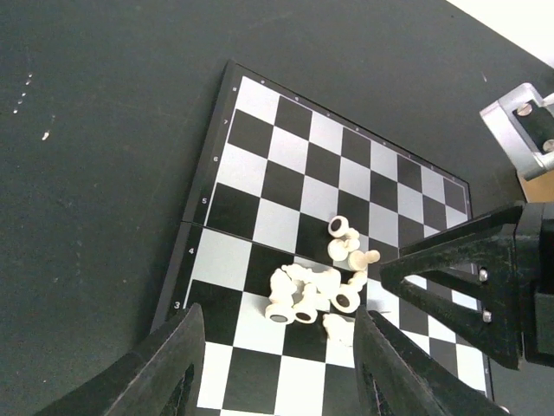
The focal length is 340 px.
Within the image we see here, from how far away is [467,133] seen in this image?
16.81 inches

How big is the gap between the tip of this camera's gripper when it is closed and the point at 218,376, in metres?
0.109

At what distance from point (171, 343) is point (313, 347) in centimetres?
16.2

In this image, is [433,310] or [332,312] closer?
[433,310]

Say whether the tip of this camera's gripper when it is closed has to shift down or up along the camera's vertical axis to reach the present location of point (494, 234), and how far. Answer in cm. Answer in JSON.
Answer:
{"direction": "up", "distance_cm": 2.2}

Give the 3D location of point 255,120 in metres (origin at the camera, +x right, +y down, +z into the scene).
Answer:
(-0.017, -0.067, 0.254)

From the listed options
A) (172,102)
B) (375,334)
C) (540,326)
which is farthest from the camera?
(172,102)

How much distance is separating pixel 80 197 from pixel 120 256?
4.2 cm

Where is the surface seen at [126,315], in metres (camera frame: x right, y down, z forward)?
(-0.083, 0.058, 0.185)

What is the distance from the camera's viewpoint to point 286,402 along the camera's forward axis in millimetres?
194

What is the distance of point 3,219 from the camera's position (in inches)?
6.85

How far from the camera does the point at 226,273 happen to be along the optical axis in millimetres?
204

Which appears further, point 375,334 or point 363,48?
point 363,48

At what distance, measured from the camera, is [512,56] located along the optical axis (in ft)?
1.976

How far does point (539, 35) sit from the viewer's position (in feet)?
2.141

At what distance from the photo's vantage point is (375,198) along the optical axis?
285 millimetres

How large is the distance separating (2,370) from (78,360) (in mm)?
30

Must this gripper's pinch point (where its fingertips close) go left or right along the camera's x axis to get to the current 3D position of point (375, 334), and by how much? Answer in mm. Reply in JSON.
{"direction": "right", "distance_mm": 21}

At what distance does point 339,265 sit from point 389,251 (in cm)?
5.3

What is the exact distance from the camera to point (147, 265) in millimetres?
199

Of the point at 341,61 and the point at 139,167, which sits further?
the point at 341,61

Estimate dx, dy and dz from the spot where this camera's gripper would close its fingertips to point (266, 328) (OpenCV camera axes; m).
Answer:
(-0.008, 0.038, 0.108)

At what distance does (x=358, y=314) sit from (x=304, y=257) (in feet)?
0.463

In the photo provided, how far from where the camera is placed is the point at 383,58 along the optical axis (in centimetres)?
39.4

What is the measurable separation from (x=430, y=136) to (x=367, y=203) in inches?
6.53

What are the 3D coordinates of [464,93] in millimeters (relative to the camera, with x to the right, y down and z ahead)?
(256, -161, 463)

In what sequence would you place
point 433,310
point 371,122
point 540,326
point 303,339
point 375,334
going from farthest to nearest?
point 371,122 → point 303,339 → point 433,310 → point 540,326 → point 375,334
